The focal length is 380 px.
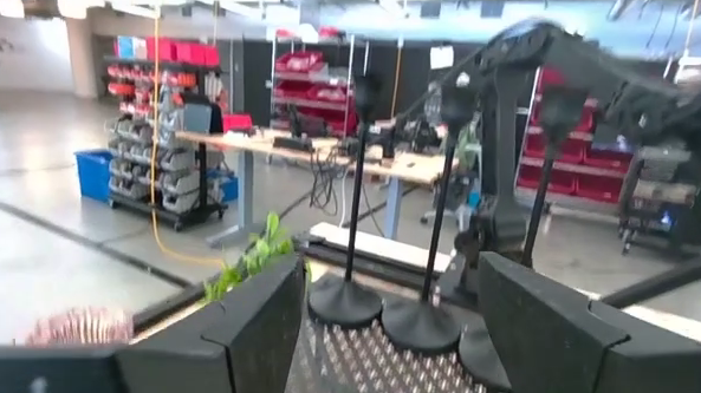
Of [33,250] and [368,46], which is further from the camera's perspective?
[368,46]

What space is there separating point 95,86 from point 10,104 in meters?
0.99

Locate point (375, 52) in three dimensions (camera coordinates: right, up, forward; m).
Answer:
(0.318, 1.838, 4.907)

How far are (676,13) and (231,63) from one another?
201.47 inches

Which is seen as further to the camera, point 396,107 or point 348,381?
point 396,107

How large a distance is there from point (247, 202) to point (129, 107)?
123.7 centimetres

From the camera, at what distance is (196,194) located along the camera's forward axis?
307.4 cm

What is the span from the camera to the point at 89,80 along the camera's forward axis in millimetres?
5136

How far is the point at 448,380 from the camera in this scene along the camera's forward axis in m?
0.27

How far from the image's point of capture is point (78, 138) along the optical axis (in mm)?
5148

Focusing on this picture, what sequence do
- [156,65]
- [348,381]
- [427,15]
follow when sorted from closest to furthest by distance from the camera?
[348,381], [156,65], [427,15]

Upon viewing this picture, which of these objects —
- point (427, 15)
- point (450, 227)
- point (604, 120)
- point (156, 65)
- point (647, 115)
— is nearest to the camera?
point (647, 115)

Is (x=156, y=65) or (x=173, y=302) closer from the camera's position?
(x=173, y=302)

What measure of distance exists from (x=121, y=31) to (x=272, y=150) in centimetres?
423.3

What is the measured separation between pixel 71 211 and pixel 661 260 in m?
4.94

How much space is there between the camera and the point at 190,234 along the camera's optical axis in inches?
113.98

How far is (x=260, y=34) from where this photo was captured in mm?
5448

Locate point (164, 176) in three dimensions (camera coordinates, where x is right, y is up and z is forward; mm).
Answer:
(-1397, 151, 2903)

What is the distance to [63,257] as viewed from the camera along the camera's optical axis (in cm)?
236.8

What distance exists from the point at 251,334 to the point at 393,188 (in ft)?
7.61

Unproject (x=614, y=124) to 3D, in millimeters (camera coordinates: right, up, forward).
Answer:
(282, 77, 401)

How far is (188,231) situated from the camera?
293.7 cm

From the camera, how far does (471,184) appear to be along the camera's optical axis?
105.09 inches
